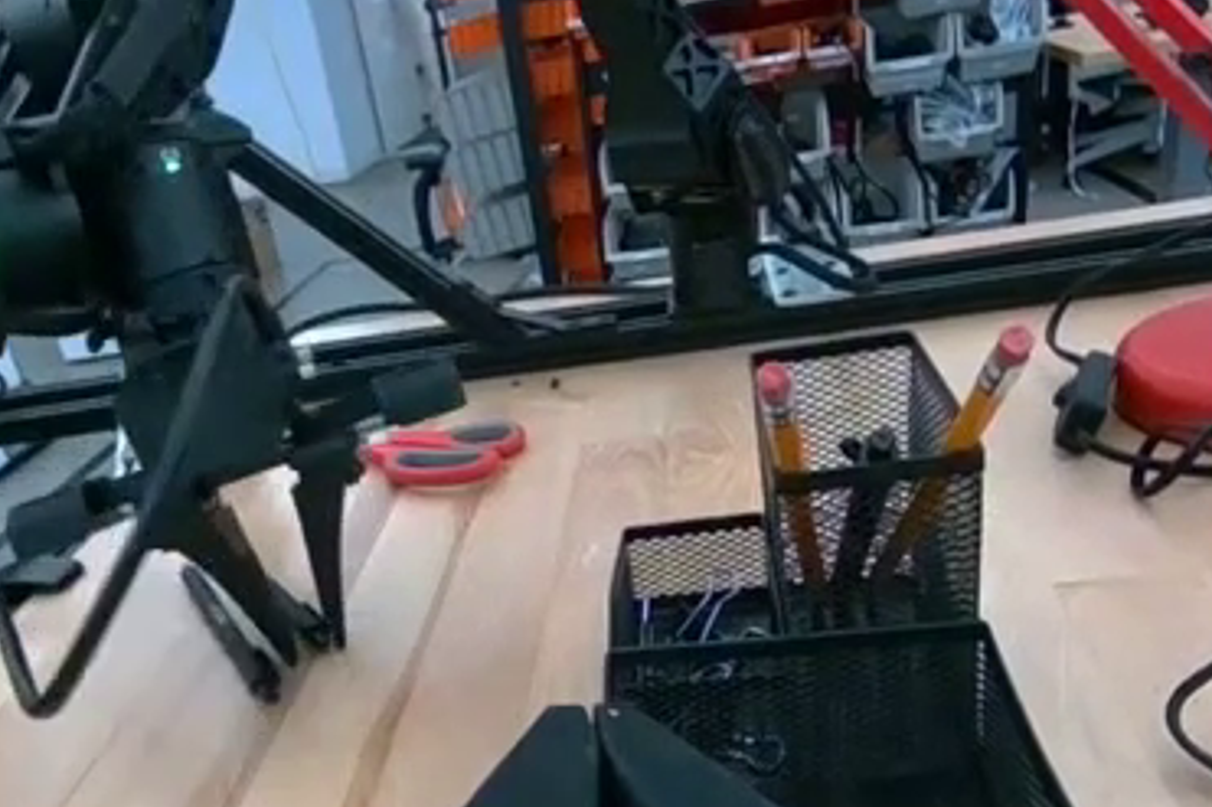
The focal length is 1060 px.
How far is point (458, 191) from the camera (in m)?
2.842
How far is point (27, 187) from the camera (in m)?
0.353
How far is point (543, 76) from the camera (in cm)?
247.8
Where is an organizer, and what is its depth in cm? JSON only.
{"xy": [873, 387], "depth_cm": 33.4}
